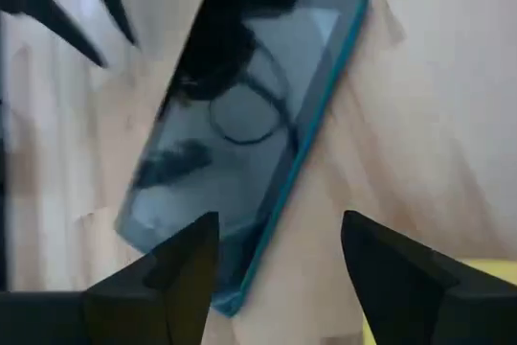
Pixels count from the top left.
(1) What offset, measured in the gripper's frame, separates the fingertips from the tablet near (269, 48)?
(A) 0.1 inches to the left, 2.4 inches down, 3.7 inches forward
(B) 0.1 inches to the left, 2.4 inches up, 3.7 inches forward
Solution: (B) 0.1 inches to the left, 2.4 inches up, 3.7 inches forward
